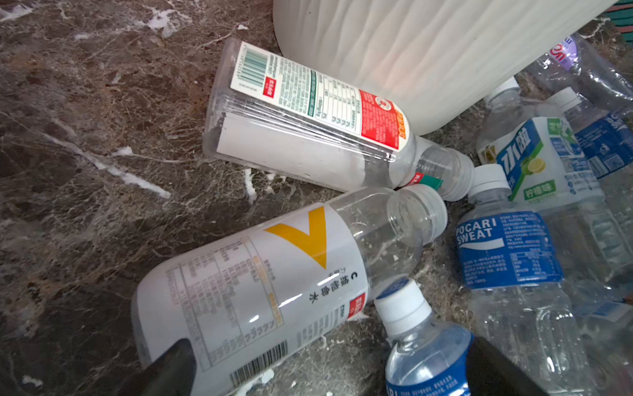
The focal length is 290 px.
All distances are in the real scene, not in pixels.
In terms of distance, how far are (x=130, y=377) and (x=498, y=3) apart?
0.27 metres

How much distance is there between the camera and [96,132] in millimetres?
201

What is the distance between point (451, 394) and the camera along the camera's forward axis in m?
0.15

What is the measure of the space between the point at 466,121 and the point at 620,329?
0.669ft

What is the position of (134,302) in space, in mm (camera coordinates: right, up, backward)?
(-76, -40, -126)

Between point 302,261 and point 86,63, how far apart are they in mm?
210

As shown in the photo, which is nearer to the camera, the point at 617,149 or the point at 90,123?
the point at 90,123

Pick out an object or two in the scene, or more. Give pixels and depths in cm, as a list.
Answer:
- yellow-marked bottle (263, 279): 13.4 cm

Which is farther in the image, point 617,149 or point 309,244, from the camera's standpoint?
point 617,149

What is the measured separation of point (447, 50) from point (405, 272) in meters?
0.13

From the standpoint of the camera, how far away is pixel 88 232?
0.598 ft

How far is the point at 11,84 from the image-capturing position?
195mm

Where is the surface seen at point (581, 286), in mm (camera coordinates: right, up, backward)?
(205, -64, -218)

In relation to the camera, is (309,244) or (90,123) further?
(90,123)

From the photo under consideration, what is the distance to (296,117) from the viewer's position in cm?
16.7

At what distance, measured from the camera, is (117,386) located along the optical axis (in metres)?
0.17

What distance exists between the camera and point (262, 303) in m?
0.13

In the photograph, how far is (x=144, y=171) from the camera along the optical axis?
20.1 cm
